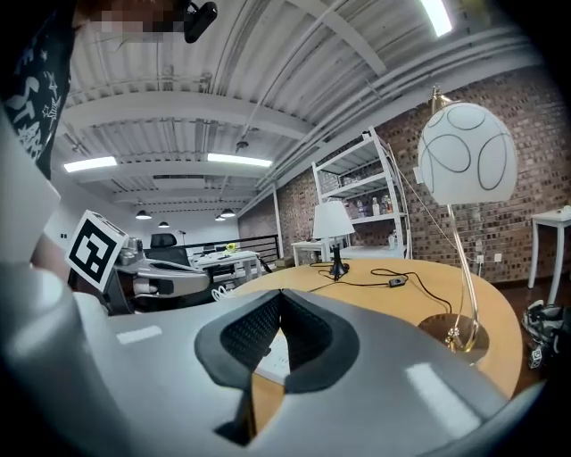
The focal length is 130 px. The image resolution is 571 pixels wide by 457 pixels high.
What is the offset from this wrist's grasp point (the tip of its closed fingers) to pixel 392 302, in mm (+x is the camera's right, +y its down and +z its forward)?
(303, 162, 173)

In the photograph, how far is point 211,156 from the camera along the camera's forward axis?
177.7 centimetres

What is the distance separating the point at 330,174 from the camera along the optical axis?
2.229 meters

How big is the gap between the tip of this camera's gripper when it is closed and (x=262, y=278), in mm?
658

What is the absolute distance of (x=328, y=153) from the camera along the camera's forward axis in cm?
217.7

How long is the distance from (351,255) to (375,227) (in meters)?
0.646

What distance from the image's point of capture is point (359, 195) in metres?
1.797

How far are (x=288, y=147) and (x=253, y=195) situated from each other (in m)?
2.408

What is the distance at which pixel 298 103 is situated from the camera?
1.580 m

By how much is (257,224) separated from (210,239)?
74.41 inches

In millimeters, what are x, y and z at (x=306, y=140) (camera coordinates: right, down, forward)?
(363, -1413, 2027)

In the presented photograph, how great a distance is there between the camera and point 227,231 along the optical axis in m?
4.978

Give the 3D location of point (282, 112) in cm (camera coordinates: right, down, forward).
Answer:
(-3.8, -168.0, 167.5)

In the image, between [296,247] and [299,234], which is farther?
[299,234]

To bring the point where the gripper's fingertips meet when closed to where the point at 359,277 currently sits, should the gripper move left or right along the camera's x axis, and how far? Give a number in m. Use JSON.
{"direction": "right", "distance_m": 0.330}

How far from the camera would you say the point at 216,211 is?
4842 millimetres

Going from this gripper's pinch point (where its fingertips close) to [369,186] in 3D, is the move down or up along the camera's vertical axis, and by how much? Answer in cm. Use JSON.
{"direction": "up", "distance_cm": 50.0}

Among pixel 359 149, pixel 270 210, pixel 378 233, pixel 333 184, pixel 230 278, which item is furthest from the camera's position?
pixel 270 210

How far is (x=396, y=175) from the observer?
1.339 m

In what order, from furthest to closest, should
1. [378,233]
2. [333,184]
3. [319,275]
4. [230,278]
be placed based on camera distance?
[230,278]
[333,184]
[378,233]
[319,275]

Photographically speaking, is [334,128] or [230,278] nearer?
[334,128]

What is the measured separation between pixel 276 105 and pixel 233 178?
2.495m

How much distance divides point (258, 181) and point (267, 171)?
1.588 feet

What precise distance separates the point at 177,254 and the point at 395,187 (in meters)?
2.724

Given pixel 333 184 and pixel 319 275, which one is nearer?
pixel 319 275

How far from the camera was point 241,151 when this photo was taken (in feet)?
8.264

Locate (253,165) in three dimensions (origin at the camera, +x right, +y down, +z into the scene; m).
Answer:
(-0.766, -1.448, 3.095)
